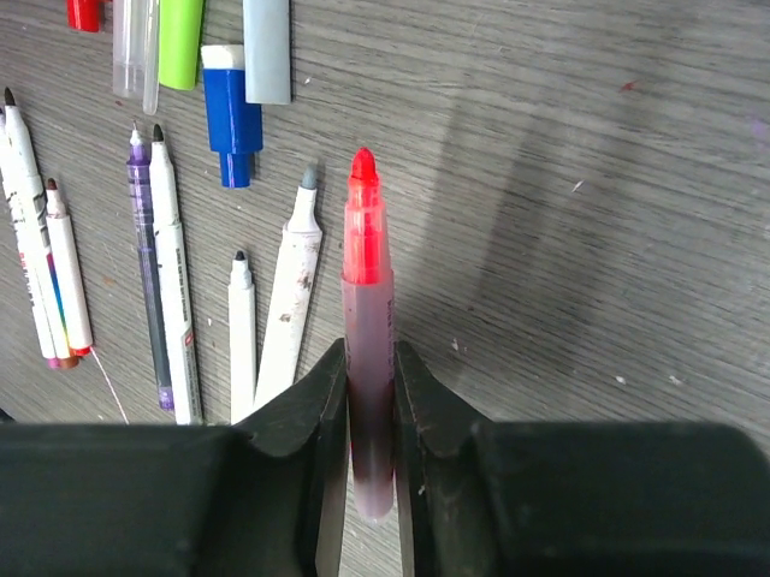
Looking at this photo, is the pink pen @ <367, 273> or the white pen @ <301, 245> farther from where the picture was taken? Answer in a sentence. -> The more distant is the white pen.
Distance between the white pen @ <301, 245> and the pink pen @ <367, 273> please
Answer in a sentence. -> It's about 2 in.
